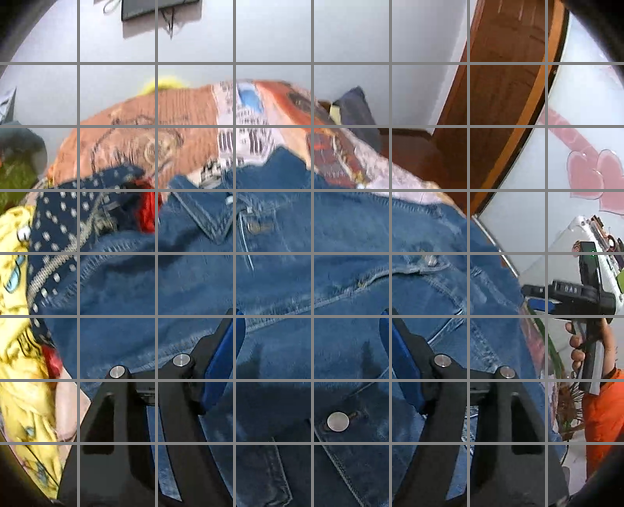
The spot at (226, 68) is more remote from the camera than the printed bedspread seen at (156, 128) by 528mm.
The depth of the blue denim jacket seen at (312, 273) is 223mm.
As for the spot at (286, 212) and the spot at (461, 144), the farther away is the spot at (461, 144).
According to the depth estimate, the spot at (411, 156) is 1561mm from the camera.
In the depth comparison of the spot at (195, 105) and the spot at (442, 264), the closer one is the spot at (442, 264).
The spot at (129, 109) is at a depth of 375mm.
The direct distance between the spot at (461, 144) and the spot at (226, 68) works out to 1767mm.
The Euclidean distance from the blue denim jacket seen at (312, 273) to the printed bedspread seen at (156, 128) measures 492mm.
